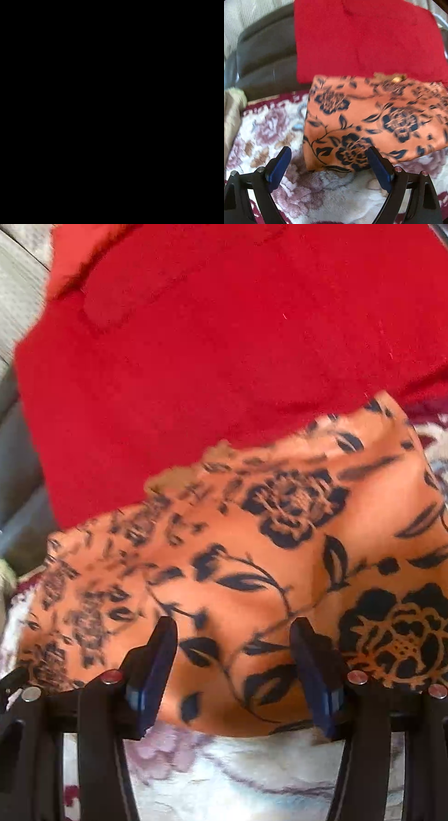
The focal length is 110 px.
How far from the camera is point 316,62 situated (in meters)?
0.35

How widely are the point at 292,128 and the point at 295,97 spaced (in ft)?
0.45

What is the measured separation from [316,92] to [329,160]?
170 millimetres

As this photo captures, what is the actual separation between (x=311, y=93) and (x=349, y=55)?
0.749 feet

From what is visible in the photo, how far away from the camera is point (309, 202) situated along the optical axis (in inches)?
4.57

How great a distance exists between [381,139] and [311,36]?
42.1cm

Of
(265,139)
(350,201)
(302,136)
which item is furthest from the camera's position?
(265,139)

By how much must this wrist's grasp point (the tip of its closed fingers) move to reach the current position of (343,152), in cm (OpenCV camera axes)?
(2.3, 2.1, 3.2)

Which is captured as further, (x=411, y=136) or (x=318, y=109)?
(x=318, y=109)

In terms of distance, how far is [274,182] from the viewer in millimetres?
57

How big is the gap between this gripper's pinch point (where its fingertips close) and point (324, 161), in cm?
3.0

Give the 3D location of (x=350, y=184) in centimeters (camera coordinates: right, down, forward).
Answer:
(2.6, 11.6, 14.2)

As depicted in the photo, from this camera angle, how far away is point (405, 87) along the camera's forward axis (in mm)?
237

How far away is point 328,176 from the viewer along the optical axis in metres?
0.15

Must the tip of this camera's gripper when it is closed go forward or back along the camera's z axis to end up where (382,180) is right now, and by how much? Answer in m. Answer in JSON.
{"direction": "back", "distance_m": 0.060}

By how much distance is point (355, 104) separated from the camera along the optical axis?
215 mm

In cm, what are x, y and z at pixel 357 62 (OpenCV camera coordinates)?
(8.1, -18.5, 36.1)

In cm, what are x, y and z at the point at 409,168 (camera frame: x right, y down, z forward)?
(13.9, 10.0, 13.9)

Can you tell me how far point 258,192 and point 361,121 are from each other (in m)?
0.18

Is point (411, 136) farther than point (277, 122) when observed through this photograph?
No

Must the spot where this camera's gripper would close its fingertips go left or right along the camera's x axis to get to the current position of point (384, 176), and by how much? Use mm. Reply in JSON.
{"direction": "right", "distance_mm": 49}

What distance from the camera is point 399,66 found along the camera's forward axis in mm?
344

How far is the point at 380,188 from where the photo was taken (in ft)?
0.42

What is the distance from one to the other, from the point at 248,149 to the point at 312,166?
21.9 centimetres

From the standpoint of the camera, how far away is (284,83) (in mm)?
378

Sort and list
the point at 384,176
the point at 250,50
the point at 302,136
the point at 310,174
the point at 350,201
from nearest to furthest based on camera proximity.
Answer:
the point at 384,176 < the point at 350,201 < the point at 310,174 < the point at 302,136 < the point at 250,50
